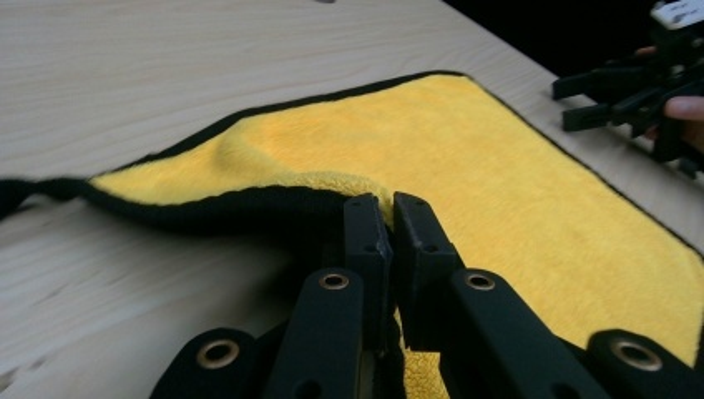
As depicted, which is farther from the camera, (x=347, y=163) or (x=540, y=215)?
(x=540, y=215)

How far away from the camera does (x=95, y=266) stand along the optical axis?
0.14 m

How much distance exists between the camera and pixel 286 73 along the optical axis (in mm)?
285

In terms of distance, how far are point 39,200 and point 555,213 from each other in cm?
30.6

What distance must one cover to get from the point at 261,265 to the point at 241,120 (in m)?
0.10

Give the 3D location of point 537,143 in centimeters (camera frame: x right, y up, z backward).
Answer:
(17.2, 5.2, -33.3)

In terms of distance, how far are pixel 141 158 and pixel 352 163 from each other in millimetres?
118

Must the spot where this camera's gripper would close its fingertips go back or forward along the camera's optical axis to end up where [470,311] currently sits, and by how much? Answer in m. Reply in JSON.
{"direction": "back", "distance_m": 0.051}

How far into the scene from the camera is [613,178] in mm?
348

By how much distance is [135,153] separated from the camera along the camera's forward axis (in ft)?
0.62

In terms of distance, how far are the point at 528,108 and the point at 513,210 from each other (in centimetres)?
20.0

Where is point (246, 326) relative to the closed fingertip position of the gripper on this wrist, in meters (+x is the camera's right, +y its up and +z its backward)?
(-0.053, -0.045, -0.036)

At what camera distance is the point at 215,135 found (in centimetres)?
21.0

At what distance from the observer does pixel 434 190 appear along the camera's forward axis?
0.769 ft

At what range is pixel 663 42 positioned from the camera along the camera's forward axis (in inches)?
13.51

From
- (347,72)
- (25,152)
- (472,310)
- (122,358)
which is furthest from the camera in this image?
(347,72)

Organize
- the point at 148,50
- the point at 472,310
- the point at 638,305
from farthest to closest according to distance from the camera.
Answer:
the point at 148,50 → the point at 638,305 → the point at 472,310

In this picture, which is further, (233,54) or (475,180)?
(233,54)

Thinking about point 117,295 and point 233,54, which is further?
point 233,54

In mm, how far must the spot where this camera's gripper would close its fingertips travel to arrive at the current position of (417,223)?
26

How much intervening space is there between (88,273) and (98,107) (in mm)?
107

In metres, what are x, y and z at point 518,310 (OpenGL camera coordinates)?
(0.029, -0.019, -0.063)

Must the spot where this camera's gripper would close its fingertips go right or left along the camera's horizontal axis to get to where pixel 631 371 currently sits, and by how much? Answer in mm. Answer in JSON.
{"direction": "right", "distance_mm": 30}

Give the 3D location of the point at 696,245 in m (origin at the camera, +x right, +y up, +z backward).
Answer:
(0.301, -0.040, -0.313)

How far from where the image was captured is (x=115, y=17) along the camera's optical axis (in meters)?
0.26

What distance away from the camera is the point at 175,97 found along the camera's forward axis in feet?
0.74

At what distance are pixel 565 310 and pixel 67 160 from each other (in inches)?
10.71
